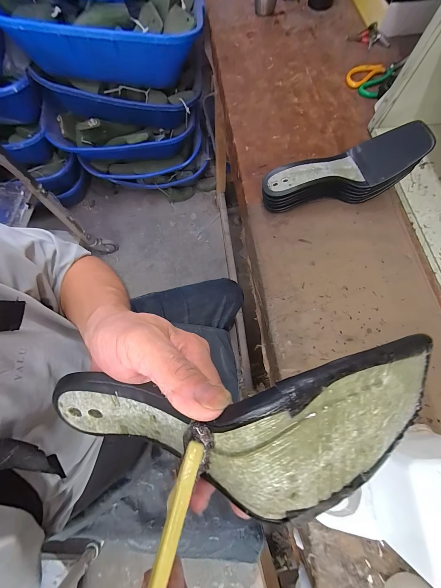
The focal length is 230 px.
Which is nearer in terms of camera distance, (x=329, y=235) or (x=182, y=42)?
(x=329, y=235)

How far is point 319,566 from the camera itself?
0.28 metres

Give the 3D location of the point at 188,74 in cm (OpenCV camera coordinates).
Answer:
(-12.5, -84.6, 87.6)

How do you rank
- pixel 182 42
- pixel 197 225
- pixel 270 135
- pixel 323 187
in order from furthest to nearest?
pixel 197 225, pixel 182 42, pixel 270 135, pixel 323 187

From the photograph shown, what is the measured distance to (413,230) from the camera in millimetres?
426

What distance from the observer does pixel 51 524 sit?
25.0 centimetres

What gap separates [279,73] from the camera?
1.835 feet

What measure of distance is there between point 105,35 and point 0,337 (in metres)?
0.84

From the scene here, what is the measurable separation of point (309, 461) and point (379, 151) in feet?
1.56

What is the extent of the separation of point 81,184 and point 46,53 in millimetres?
557

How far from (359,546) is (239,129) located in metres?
0.73

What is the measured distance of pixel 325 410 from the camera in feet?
0.32

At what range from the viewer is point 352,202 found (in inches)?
17.20

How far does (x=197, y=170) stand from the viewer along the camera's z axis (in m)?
1.16

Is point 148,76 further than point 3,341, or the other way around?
point 148,76

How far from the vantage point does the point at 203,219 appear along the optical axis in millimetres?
1245

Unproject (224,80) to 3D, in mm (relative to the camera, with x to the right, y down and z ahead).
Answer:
(10, -512, 547)

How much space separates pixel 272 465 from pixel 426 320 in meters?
0.41

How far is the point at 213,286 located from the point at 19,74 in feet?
3.21

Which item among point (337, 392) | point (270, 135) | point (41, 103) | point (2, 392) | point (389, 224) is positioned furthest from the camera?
point (41, 103)

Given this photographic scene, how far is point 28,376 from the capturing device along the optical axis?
0.677 ft

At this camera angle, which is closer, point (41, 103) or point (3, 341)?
point (3, 341)

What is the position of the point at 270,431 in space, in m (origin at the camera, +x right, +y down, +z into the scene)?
(0.021, 0.058, 0.098)
